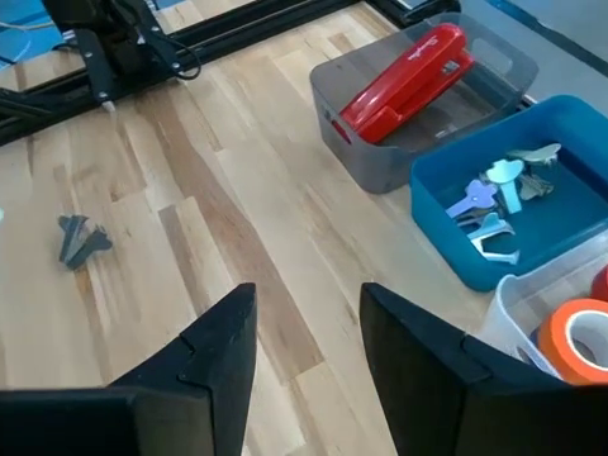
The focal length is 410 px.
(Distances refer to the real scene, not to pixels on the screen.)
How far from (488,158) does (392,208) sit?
10.7cm

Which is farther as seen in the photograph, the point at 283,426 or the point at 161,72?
the point at 161,72

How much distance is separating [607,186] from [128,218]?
0.49m

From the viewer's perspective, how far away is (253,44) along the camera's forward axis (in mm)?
602

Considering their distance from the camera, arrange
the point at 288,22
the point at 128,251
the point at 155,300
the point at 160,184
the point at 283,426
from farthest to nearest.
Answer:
the point at 288,22 > the point at 160,184 > the point at 128,251 > the point at 155,300 > the point at 283,426

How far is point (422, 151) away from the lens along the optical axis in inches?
15.58

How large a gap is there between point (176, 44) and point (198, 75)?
0.06 meters

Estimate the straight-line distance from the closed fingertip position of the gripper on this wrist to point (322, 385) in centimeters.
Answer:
25.9

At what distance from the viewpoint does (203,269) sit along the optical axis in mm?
409

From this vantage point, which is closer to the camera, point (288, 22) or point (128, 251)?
point (128, 251)

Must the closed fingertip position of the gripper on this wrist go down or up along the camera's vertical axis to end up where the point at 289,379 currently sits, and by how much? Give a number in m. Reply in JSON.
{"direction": "down", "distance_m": 0.110}

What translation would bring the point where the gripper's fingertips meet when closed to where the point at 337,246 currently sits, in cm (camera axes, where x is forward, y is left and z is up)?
(30.3, -3.0, 0.0)

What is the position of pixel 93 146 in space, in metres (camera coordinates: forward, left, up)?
(0.515, 0.277, 0.107)

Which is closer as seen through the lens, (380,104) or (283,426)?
(283,426)

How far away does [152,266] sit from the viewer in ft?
1.36

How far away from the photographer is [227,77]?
1.856ft

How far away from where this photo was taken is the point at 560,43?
1.88 meters

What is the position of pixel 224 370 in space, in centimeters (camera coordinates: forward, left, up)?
(6.6, 1.3, -2.3)

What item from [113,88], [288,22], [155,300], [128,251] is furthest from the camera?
[288,22]

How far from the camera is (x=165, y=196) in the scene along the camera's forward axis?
1.515 feet

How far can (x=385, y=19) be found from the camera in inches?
23.93

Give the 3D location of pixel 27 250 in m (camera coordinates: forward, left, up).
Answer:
(0.437, 0.312, -0.025)

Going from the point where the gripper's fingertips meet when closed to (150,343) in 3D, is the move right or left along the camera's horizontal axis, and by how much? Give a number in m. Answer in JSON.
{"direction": "left", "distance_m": 0.146}

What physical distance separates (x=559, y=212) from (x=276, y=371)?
1.018 ft

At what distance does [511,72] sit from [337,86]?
0.18 metres

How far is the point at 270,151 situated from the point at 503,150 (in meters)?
0.25

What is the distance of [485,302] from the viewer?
37.3 cm
